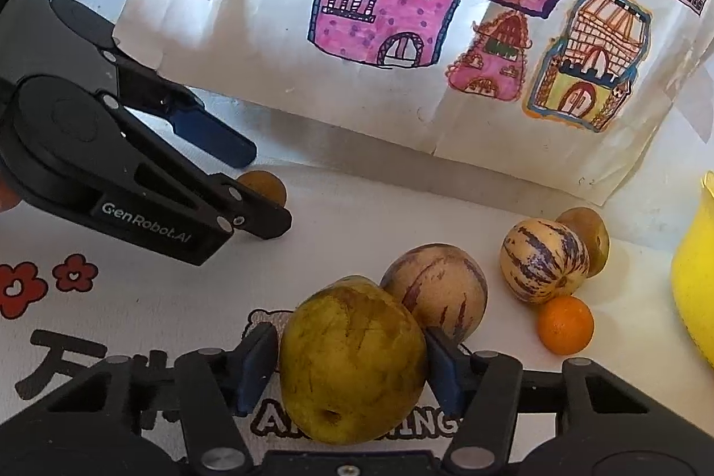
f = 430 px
Operator: Plotting raw top-origin pixel (x, y) centers on a standard y-up chart, which point sits nearer the chart's bottom, the orange near (563,320) or the brown fruit near (582,220)?
Robot: the brown fruit
Operator: Sorting the brown fruit near (582,220) and the orange near (563,320) by pixel row counted from the top, largest first, which ends up first in the list: the orange near (563,320) or the brown fruit near (582,220)?
Robot: the orange
Operator: To bring the orange near (563,320) to the middle of the view, should the image content be dragged left or right?
Robot: left
